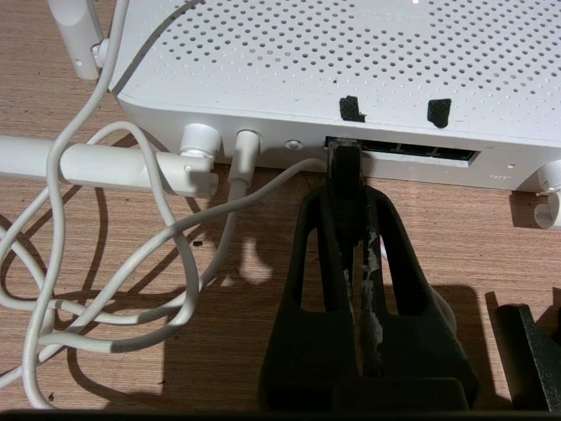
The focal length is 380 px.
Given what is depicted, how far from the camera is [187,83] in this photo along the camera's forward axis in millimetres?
131

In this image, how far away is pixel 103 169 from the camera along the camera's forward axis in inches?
5.29

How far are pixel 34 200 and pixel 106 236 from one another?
0.028 m

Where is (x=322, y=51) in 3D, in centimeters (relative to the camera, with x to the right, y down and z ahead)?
(1.5, -5.6, 13.5)

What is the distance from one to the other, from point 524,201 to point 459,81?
0.204 feet

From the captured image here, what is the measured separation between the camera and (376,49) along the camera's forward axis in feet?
0.445

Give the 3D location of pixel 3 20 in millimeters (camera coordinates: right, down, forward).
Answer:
(-133, -92, 197)

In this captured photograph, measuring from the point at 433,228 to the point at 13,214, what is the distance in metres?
0.164

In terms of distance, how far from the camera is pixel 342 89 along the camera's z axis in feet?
0.423

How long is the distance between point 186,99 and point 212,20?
0.116ft

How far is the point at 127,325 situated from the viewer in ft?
0.450

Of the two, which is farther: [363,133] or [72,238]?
[72,238]

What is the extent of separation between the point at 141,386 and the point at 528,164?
6.25 inches

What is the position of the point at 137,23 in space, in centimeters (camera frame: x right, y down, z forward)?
(-5.0, -6.6, 14.1)

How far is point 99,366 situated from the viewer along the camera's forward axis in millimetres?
134

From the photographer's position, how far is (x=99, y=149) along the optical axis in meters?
0.137

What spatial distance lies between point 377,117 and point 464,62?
0.042m

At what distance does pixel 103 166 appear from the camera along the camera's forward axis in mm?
134

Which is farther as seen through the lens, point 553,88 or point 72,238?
point 72,238

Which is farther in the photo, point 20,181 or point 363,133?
point 20,181

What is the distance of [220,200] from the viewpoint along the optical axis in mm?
154
